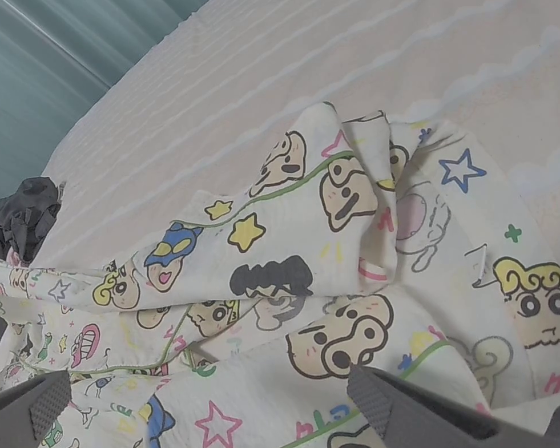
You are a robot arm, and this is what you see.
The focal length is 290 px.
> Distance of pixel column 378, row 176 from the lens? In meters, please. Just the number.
0.153
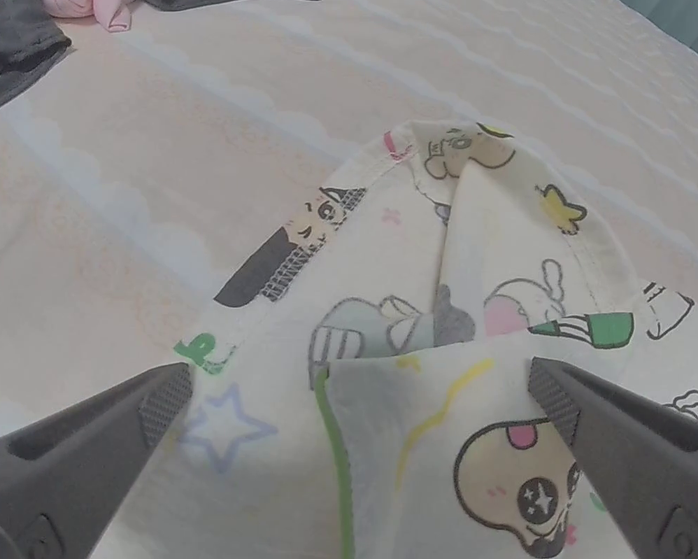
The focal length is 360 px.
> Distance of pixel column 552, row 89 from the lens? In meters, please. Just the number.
0.225
